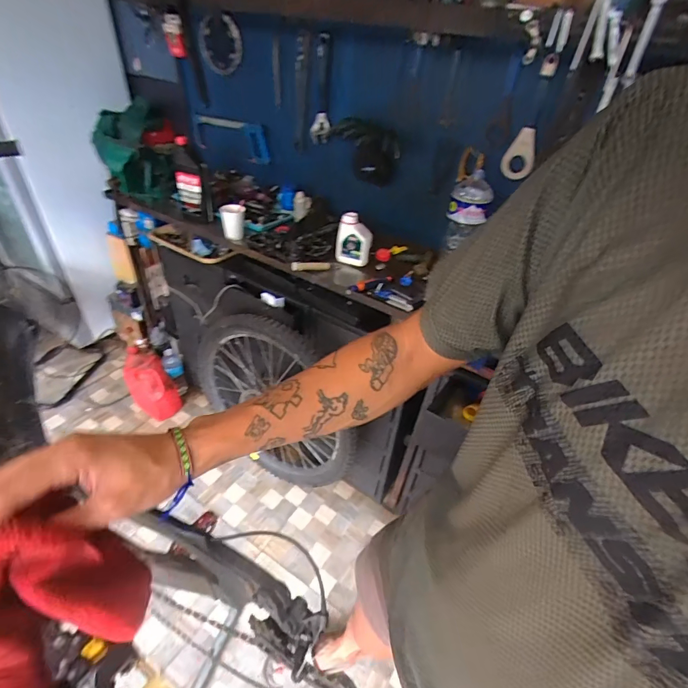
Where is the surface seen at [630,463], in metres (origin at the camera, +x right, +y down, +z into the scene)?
(0.148, 0.062, 0.207)

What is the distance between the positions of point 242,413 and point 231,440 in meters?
0.028

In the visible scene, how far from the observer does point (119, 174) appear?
4.409ft

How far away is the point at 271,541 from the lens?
56.06 inches

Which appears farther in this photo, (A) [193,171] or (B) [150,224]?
(B) [150,224]

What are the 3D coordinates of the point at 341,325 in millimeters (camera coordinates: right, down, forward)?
(-9, -57, 1232)

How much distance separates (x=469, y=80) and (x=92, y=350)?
2.118 meters

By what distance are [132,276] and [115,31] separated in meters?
0.948

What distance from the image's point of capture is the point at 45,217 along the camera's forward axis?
1677mm

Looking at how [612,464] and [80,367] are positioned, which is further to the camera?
[80,367]

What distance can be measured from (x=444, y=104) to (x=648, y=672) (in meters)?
1.192

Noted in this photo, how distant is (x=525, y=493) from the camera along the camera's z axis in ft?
0.912

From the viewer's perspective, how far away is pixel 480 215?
105.6 cm

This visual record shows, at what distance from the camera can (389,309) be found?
1.075m

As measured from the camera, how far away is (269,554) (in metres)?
1.406

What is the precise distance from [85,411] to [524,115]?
2.027 m

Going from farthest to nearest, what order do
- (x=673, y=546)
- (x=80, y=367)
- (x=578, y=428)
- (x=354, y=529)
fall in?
(x=80, y=367) → (x=354, y=529) → (x=578, y=428) → (x=673, y=546)

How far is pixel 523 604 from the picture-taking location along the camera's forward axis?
0.903 feet

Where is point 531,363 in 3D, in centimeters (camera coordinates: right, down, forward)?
(13.4, 1.4, 28.4)

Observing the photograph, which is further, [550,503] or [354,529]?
[354,529]

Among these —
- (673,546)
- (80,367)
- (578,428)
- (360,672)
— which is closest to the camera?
(673,546)

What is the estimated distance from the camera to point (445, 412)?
1.106 meters

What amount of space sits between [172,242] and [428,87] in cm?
101.6
